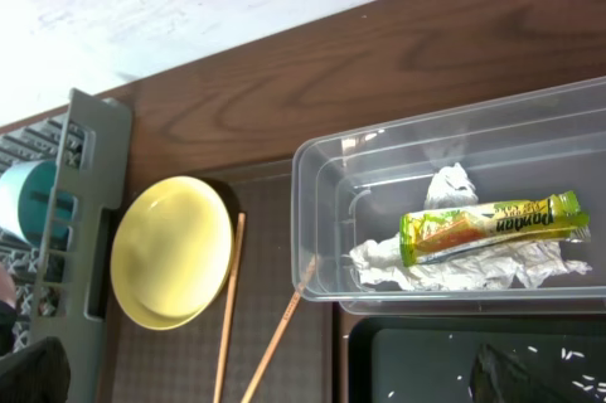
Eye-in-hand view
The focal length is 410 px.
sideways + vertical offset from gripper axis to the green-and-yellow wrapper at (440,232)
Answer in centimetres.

right by 14.2, then down by 7.2

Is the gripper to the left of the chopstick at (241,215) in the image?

No

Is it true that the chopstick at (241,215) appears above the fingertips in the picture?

Yes

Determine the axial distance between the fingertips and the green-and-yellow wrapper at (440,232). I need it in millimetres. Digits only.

229

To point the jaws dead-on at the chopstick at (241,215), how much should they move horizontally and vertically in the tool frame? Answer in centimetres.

left by 2.9, then down by 11.4

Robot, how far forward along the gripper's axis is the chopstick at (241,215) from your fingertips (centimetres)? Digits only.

35.8

